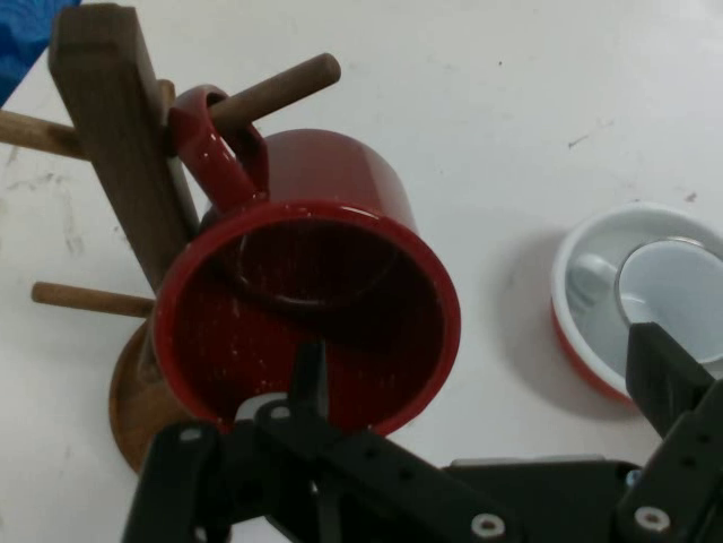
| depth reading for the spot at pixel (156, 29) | 60 cm |
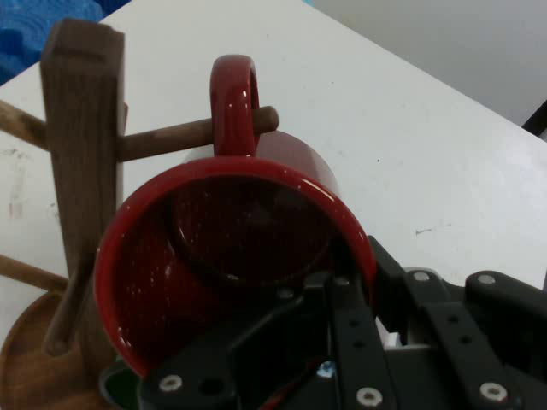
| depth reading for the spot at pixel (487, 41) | 77 cm |
